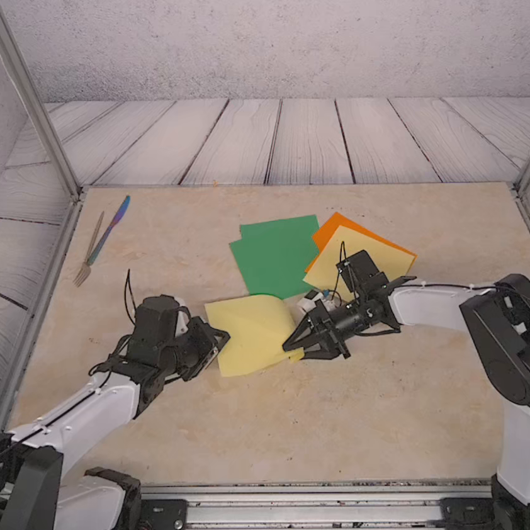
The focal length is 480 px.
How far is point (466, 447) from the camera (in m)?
0.828
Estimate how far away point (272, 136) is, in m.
1.160
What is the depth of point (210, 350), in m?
0.779
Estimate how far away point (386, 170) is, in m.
1.239
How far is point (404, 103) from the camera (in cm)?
109.1
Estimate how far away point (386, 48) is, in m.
0.992
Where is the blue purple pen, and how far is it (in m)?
(124, 206), 1.212 m
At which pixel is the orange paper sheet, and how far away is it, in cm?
(321, 237), 114.2 cm
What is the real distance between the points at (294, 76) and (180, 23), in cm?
26.4
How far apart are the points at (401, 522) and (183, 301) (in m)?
0.566
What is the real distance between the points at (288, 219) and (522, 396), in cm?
71.2
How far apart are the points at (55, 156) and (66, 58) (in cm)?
26.3
